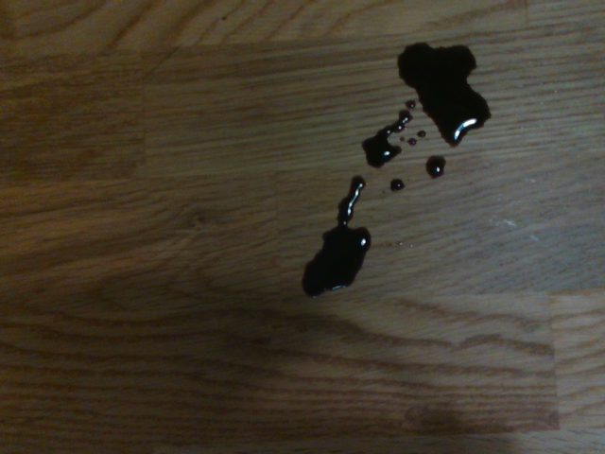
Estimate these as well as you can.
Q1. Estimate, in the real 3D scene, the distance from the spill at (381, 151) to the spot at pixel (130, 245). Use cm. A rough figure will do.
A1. 14

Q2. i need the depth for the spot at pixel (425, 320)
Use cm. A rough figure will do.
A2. 29

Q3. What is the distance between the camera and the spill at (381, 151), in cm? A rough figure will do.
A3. 30

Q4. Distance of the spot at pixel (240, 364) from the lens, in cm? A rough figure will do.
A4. 29

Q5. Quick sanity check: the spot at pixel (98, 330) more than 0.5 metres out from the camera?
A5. No

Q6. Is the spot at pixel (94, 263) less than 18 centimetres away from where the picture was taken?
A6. No

